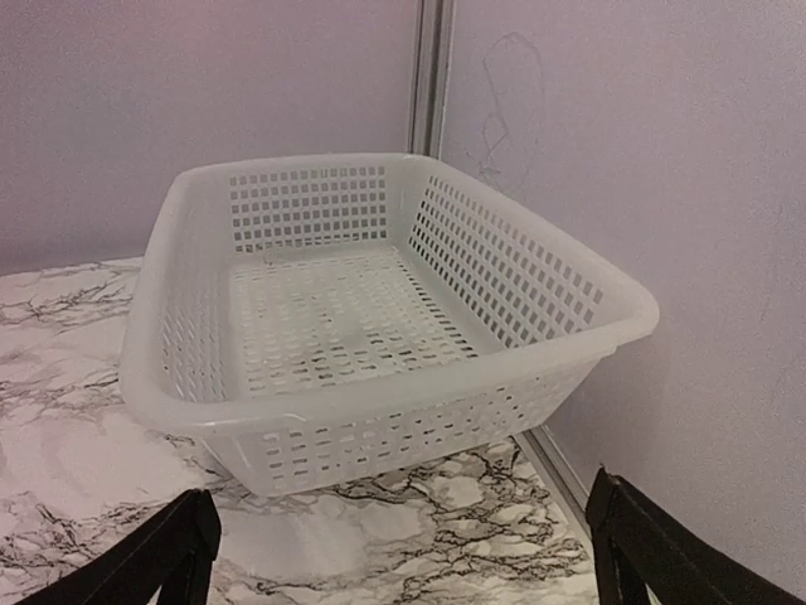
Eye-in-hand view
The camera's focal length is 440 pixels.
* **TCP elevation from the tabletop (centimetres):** 11.3
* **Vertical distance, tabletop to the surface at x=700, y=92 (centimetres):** 21.8
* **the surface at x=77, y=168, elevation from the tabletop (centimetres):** 11.0
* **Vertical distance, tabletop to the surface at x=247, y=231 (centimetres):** 3.8
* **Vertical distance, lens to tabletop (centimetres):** 20.5
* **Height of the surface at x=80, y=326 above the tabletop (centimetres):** 0.0
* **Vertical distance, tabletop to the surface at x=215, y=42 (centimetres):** 23.1
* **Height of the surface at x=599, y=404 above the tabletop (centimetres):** 1.8
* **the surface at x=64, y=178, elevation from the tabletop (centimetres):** 10.2
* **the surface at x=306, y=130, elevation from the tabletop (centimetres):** 12.4
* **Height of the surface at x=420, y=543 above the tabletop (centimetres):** 0.0
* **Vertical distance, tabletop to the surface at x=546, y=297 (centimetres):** 6.4
